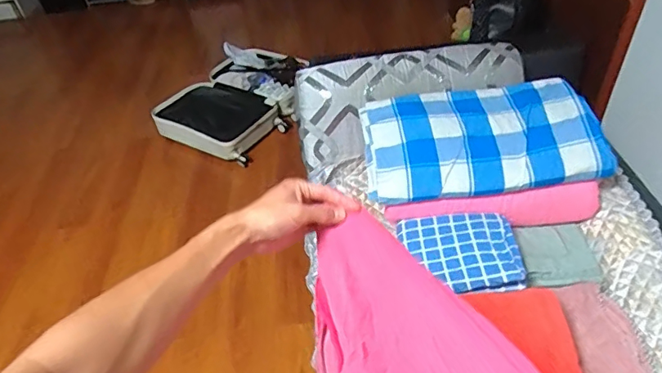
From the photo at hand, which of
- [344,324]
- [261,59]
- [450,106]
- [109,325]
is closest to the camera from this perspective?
[109,325]

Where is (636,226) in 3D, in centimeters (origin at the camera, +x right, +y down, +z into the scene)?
(72.3, 9.6, 115.9)

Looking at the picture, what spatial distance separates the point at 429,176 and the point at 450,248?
0.602 ft

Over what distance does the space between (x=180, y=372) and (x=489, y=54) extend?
4.310 ft

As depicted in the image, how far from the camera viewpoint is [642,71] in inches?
53.44

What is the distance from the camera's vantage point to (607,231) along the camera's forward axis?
1.195 metres

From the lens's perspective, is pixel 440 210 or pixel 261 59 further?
pixel 261 59

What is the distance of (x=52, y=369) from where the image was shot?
0.364 m

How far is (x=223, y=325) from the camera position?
1.548 meters

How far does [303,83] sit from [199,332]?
82.9cm

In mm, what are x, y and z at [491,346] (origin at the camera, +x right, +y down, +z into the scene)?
(144, 143, 439)

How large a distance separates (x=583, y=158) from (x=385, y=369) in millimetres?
816

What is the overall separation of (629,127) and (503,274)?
2.283 feet

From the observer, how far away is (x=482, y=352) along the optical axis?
44.6 centimetres

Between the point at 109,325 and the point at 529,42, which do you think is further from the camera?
the point at 529,42

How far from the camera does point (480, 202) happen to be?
47.43 inches

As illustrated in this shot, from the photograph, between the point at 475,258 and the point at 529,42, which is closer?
the point at 475,258

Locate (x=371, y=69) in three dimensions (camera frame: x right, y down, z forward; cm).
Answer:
(12.2, -35.3, 147.1)

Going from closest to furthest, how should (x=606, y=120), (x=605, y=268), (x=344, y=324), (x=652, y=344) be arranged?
(x=344, y=324)
(x=652, y=344)
(x=605, y=268)
(x=606, y=120)

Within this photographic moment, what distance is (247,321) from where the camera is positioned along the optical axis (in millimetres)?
1653

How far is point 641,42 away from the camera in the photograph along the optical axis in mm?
1335

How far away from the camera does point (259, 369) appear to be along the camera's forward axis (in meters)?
1.502

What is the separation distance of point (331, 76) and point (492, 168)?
1.840 ft
